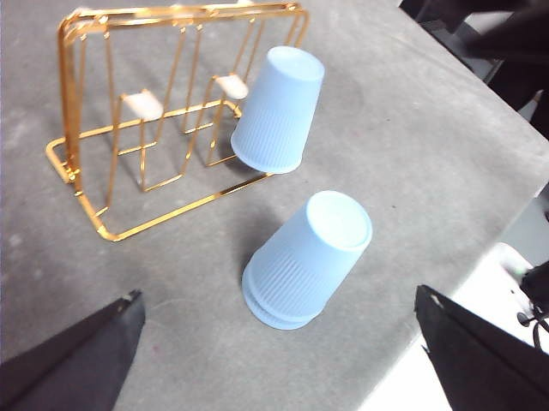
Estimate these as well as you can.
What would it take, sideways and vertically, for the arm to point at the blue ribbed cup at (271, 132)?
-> 10 mm to the left and 5 mm up
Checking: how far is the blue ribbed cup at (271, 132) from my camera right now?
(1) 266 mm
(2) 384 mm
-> (2)
